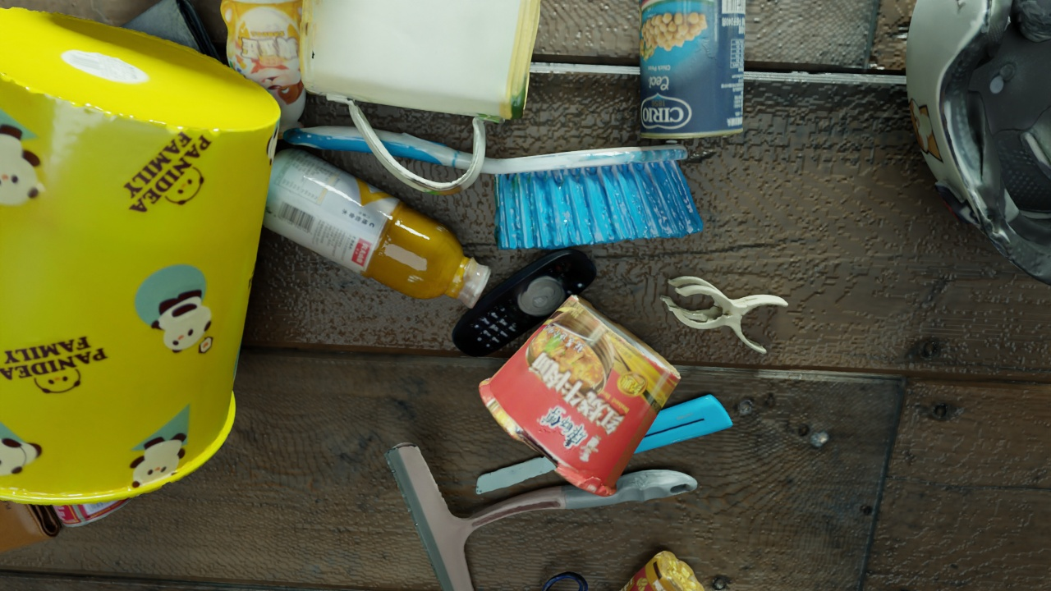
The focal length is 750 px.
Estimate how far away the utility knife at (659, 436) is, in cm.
67.3
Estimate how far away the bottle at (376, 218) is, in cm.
59.6
